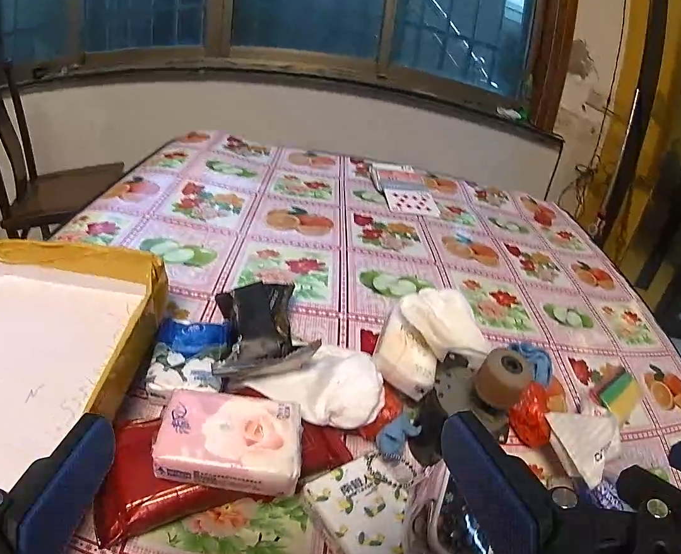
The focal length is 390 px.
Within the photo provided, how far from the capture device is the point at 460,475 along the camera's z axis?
94 millimetres

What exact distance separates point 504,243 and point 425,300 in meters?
0.356

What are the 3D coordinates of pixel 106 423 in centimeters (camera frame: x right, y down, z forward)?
(-6.2, 4.0, 8.6)

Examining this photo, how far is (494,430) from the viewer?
21.8cm

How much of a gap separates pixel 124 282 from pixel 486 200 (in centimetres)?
65.4

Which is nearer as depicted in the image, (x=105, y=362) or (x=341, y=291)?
(x=105, y=362)

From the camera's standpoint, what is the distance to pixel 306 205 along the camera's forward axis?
0.561 m

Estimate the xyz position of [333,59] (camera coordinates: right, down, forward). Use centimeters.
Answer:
(0.3, -84.2, 134.3)

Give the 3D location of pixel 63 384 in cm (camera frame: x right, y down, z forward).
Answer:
(-19.9, 7.7, 22.2)

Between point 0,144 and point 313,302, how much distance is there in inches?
51.04

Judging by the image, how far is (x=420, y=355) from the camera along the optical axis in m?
0.280

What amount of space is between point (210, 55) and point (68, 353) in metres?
1.431

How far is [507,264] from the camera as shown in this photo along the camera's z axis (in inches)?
20.74

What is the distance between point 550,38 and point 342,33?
0.842 meters

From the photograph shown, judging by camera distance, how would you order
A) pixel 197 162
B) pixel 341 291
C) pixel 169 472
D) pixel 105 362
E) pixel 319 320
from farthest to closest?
pixel 197 162, pixel 341 291, pixel 319 320, pixel 105 362, pixel 169 472

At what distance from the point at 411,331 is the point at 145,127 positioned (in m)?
1.444

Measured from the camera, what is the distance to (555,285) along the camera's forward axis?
51.1 cm

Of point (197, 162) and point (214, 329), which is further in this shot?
point (197, 162)

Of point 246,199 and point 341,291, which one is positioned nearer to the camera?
point 341,291

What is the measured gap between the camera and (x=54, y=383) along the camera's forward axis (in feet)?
0.724

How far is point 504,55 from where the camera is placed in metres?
1.385

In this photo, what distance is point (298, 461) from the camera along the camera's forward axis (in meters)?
0.186

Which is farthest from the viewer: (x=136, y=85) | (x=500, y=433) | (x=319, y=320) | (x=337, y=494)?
(x=136, y=85)
